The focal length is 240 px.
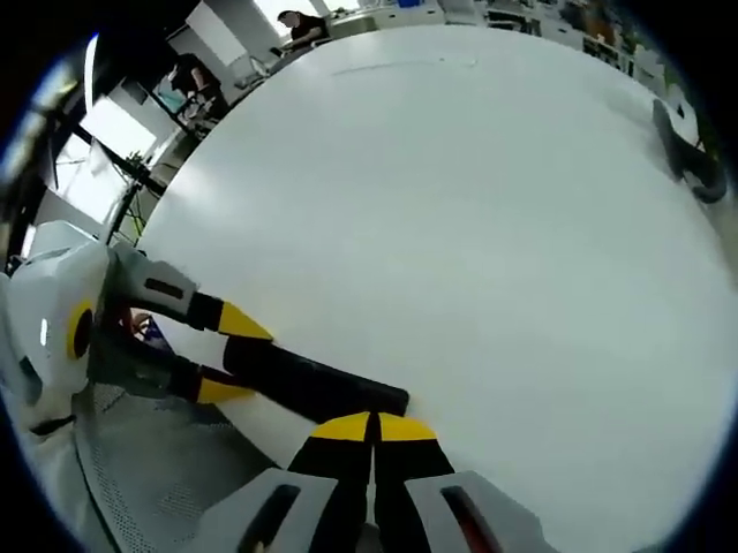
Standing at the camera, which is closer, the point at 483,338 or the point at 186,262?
the point at 483,338

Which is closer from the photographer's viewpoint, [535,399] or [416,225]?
[535,399]

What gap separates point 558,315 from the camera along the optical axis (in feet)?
0.395

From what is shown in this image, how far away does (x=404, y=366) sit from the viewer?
14.3cm

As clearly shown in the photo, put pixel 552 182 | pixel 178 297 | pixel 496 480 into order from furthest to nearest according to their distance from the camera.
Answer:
1. pixel 552 182
2. pixel 178 297
3. pixel 496 480

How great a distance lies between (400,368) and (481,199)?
0.135m

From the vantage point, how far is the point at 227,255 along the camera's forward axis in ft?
0.771

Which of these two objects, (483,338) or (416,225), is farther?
(416,225)

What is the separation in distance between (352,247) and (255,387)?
0.436 ft

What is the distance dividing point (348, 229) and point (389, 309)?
0.245 feet

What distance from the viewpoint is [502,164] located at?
0.539 feet

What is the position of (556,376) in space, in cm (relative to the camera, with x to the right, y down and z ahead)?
(11.2, 4.9, 11.0)

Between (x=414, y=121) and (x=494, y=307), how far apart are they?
0.696ft

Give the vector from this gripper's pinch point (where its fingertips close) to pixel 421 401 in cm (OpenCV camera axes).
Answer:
(1.9, 0.8, 0.6)

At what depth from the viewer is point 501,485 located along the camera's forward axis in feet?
0.323

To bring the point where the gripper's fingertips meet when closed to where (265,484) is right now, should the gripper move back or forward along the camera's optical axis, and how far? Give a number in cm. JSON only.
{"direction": "back", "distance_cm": 8.2}

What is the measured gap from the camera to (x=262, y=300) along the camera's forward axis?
196 mm

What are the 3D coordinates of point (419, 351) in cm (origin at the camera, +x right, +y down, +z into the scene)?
(2.9, 3.4, 14.3)

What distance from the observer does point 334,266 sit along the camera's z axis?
0.596ft

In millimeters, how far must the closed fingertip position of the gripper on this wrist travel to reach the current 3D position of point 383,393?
7

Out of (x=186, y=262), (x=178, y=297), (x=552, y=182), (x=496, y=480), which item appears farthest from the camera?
(x=186, y=262)

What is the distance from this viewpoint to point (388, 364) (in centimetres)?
14.7

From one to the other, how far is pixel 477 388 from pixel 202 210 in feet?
1.380

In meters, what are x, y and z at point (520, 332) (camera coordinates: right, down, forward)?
(0.091, 0.022, 0.126)

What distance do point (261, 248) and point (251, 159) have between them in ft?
0.640

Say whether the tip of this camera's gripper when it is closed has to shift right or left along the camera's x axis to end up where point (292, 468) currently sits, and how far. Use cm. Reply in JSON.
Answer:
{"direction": "left", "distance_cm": 3.5}

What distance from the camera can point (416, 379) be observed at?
0.455 ft
